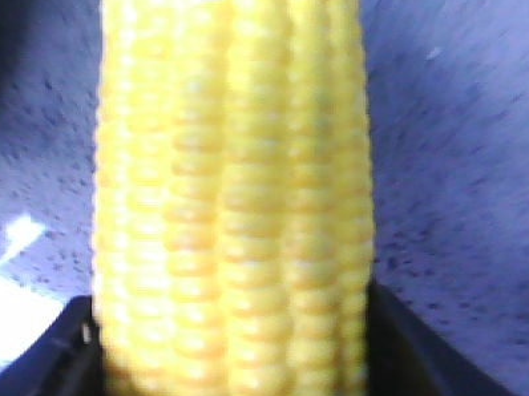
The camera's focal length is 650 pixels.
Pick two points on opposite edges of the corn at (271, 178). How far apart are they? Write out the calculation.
True span ≈ 4.1 cm
Edges: (96, 178), (368, 178)
Apparent span = 368 − 96 = 272 px
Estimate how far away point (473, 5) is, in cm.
23.1
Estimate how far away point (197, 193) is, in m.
0.089
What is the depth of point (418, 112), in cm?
22.8
